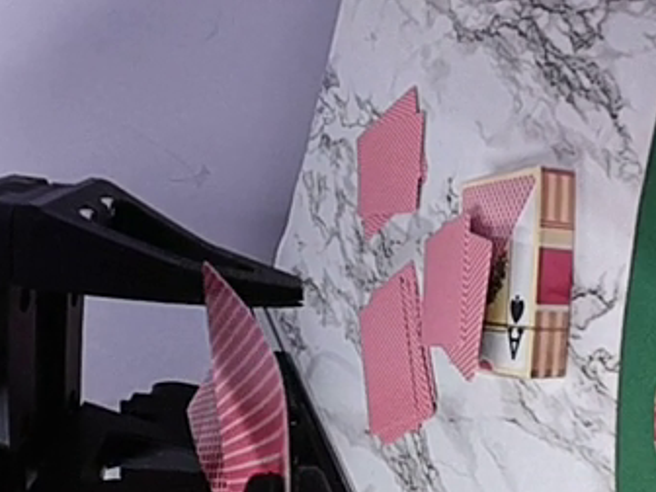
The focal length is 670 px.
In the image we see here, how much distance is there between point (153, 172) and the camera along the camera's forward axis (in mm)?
625

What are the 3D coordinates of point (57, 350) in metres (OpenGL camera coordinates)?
(-0.088, -0.036, -0.208)

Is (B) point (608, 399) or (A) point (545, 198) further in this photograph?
(A) point (545, 198)

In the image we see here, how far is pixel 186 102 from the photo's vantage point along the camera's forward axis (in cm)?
60.3

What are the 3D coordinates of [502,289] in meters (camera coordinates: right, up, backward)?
(0.078, -0.020, -0.293)

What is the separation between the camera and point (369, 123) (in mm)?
487

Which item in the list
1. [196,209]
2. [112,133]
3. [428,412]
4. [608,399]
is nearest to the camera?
[608,399]

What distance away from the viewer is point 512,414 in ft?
1.014

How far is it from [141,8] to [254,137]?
16.6cm

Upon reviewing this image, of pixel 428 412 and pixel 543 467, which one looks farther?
pixel 428 412

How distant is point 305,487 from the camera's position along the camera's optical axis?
0.090 m

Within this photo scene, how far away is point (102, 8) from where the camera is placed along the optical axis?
0.539 meters

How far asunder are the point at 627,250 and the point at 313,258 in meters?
0.346

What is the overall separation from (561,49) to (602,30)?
0.029m

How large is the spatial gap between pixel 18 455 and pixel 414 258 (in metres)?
0.276

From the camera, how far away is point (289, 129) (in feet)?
2.119

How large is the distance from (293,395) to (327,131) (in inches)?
8.96

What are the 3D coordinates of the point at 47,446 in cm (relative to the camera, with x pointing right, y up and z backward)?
(-9.0, -6.7, -20.1)

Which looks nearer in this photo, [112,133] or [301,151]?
[112,133]

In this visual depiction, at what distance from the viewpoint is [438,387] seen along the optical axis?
14.63 inches

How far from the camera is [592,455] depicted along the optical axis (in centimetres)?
25.6

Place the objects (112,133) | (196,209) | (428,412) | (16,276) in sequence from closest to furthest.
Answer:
(16,276) → (428,412) → (112,133) → (196,209)

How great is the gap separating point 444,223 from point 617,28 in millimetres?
158
